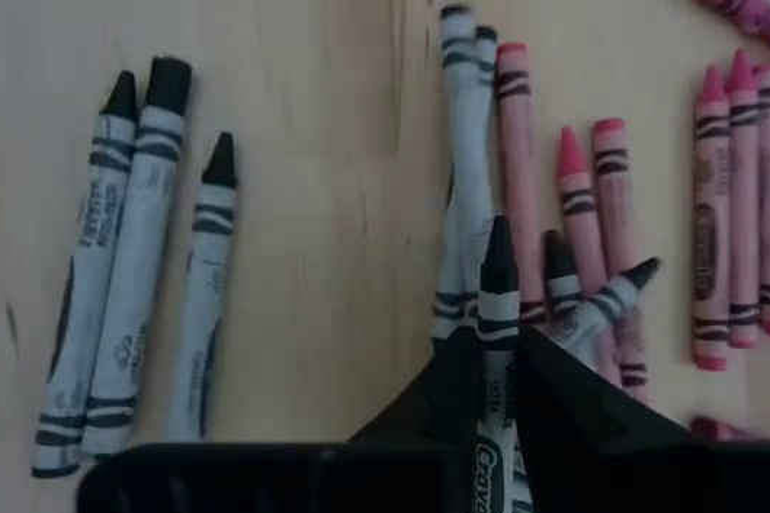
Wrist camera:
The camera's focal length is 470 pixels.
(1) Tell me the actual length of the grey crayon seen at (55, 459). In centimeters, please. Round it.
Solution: Around 9 centimeters.
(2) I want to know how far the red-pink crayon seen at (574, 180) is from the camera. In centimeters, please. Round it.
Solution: Around 13 centimeters.
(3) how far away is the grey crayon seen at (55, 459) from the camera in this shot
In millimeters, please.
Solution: Around 99 millimeters.
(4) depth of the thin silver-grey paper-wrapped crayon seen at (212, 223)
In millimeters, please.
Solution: Around 108 millimeters.
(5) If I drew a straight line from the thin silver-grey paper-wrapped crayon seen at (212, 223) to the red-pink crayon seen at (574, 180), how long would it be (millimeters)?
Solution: Around 92 millimeters.
